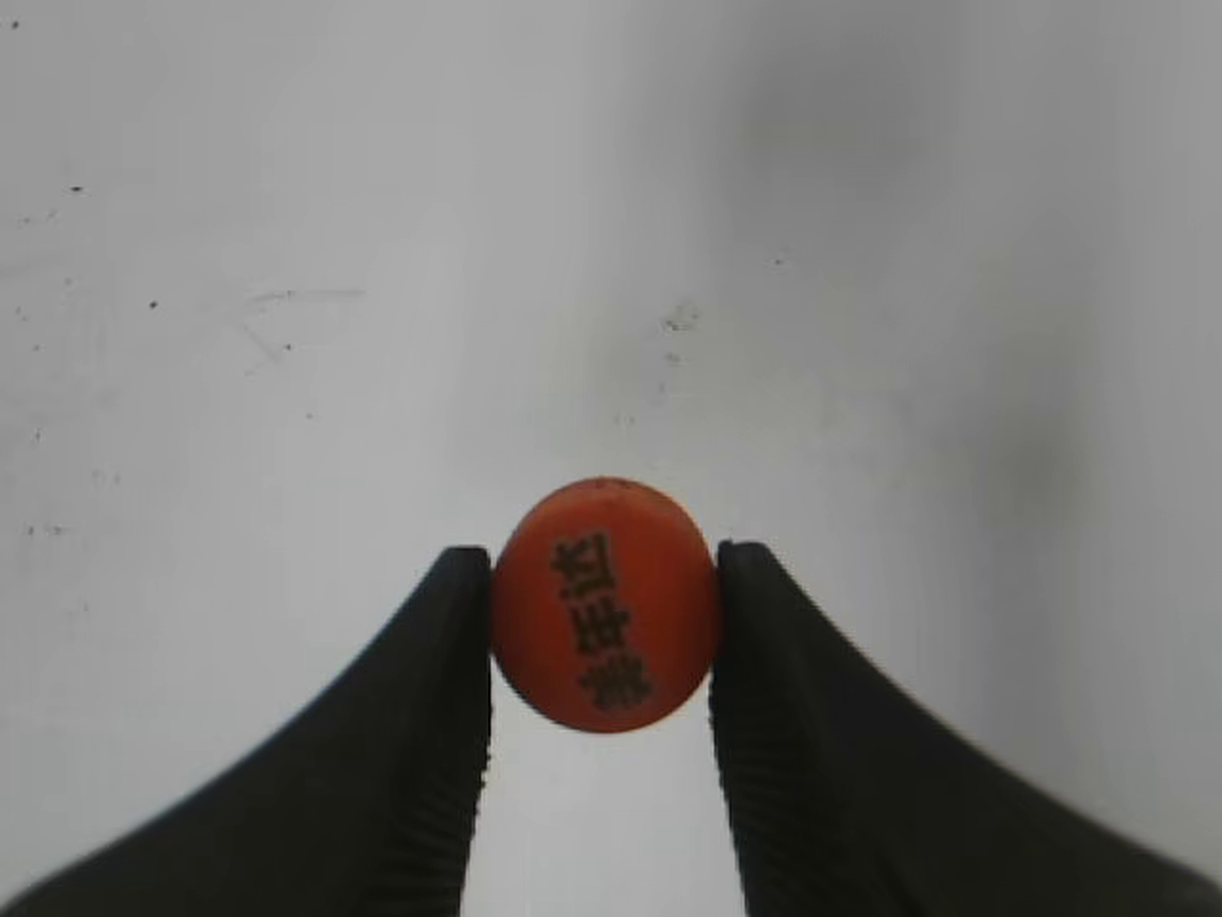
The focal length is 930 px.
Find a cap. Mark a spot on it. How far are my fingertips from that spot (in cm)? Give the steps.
Where the fingertips would meet: at (606, 620), depth ≈ 12.1 cm
Cap: at (606, 602), depth ≈ 11.3 cm
Forward = object depth − fingertip depth = 11.3 − 12.1 = -0.8 cm
Right of the fingertips ≈ 0.0 cm
Down from the fingertips ≈ -0.4 cm
Total distance = √(forward² + right² + down²) = √((-0.8)² + 0.0² + (-0.4)²) = 0.9 cm
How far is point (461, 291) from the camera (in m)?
0.225
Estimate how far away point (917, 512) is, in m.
0.214
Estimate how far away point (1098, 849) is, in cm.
6.1
